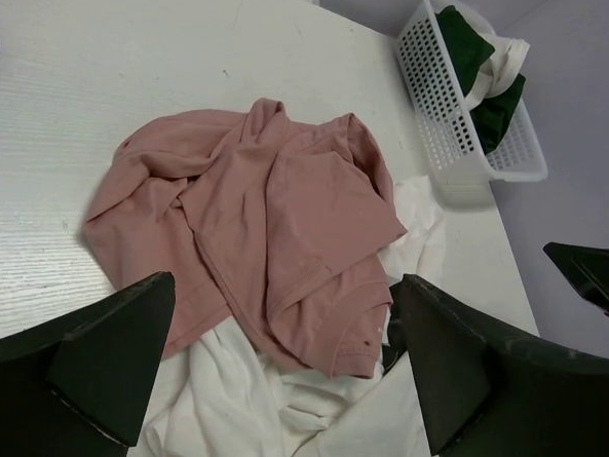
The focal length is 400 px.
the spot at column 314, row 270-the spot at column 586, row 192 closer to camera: the spot at column 314, row 270
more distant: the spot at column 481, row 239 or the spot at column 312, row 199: the spot at column 481, row 239
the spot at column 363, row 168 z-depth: 49.1 centimeters
